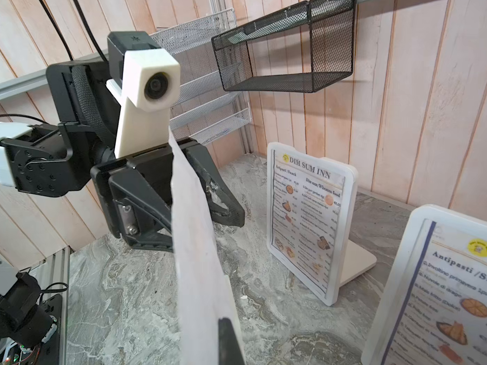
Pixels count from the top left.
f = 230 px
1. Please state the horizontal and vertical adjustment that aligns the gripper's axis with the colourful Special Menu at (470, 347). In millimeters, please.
It's 216 millimeters to the right and 108 millimeters down in the gripper's frame.
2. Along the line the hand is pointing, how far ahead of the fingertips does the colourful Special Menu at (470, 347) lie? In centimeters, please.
6.7 centimeters ahead.
